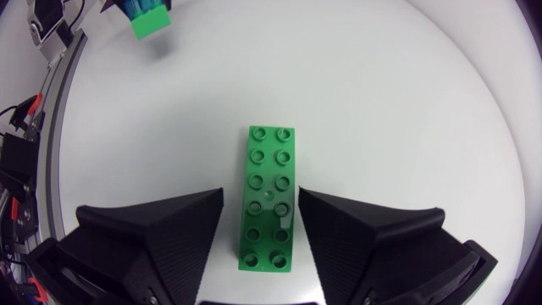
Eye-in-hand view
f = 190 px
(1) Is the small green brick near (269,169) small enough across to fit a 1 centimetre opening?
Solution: No.
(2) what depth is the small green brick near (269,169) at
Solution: The depth is 120 millimetres.
